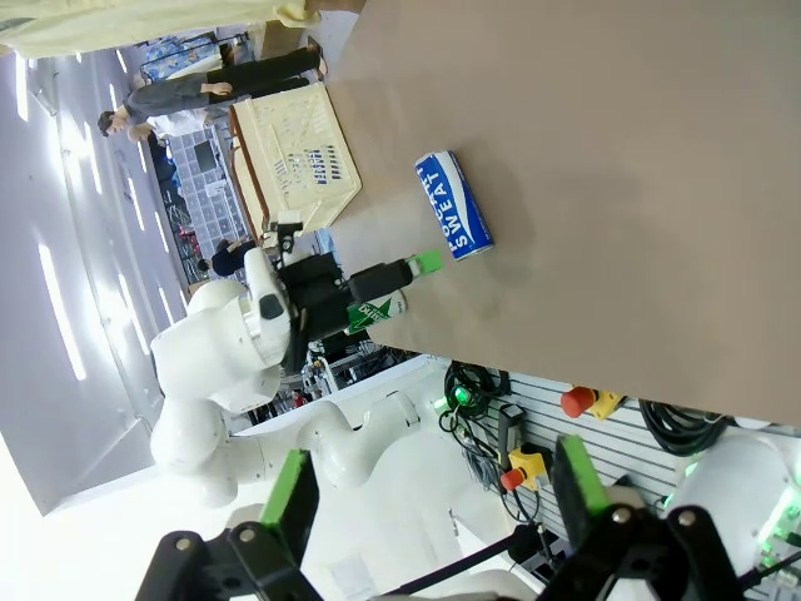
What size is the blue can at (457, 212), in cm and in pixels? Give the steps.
Actual size ≈ 12.7 cm
Opposite edges: (432, 154), (475, 253)
Size in pixels = √((475 − 432)² + (253 − 154)²) = 108 px
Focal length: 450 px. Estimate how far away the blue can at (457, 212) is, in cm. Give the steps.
Depth = focal length × actual size ÷ size in pixels = 450 × 12.7 ÷ 108 = 52.9 cm
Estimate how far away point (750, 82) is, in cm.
19.4
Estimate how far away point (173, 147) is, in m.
4.13
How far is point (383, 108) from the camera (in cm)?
64.3
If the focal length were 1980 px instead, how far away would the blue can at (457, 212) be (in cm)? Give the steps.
Depth = focal length × actual size ÷ size in pixels = 1980 × 12.7 ÷ 108 = 232.8 cm
